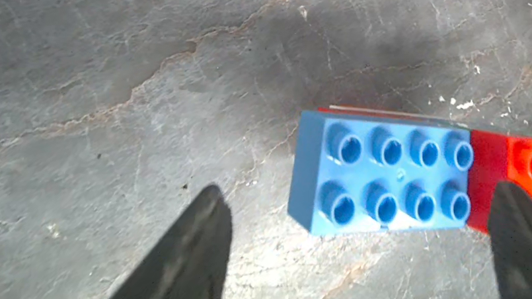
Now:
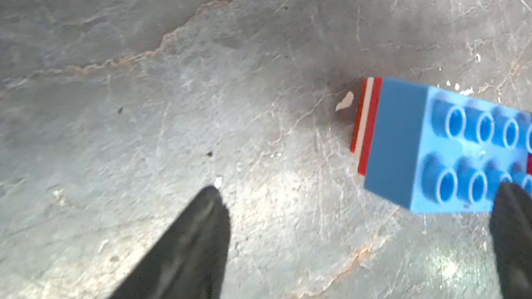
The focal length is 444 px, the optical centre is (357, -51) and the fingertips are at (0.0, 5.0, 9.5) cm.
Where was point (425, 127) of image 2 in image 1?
[323, 157]
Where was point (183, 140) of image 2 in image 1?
[158, 176]
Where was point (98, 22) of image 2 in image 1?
[73, 85]
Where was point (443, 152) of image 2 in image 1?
[347, 179]
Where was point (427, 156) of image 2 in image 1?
[326, 184]
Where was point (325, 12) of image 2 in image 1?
[291, 48]
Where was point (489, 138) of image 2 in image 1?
[401, 161]
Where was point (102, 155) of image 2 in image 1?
[86, 194]
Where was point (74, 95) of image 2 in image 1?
[58, 147]
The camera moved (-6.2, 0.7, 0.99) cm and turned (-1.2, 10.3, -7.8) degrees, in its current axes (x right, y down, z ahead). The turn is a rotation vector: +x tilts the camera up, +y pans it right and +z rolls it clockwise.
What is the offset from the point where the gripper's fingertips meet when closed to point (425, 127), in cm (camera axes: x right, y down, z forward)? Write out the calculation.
Match in image 1: (323, 157)
Lens distortion: small
Without the rotation = (323, 157) rotated by (1.2, -10.3, 7.8) degrees = (213, 141)
Disparity in x = 213 − 425 = -212 px
Pixels from centre = 213 − 357 = -144 px
Depth = (focal length × move right − pixels from centre × move ahead) / disparity = (444 × (-6.2) − (-144) × 0.99) / (-212) = (-2752.8 − (-142.56)) / (-212) = -2610.24 / (-212) = 12.3 cm
Right of the camera ≈ 1.9 cm
Down from the camera ≈ 4.6 cm
Offset = (right, down, depth) − fingertips = (1.9, 4.6, 12.3) − (0.0, 5.0, 9.5) = (1.9, -0.4, 2.8) cm
Between the fingers? no
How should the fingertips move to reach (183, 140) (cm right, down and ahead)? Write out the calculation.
Match in image 1: (158, 176)
Lens distortion: small
Without the rotation = (158, 176) rotated by (1.2, -10.3, 7.8) degrees = (23, 151)
Disparity in x = 23 − 183 = -160 px
Pixels from centre = 23 − 357 = -334 px
Depth = (focal length × move right − pixels from centre × move ahead) / disparity = (444 × (-6.2) − (-334) × 0.99) / (-160) = (-2752.8 − (-330.66)) / (-160) = -2422.14 / (-160) = 15.1 cm
Right of the camera ≈ -5.9 cm
Down from the camera ≈ 6.1 cm
Offset = (right, down, depth) − fingertips = (-5.9, 6.1, 15.1) − (0.0, 5.0, 9.5) = (-5.9, 1.1, 5.6) cm
Between the fingers? no
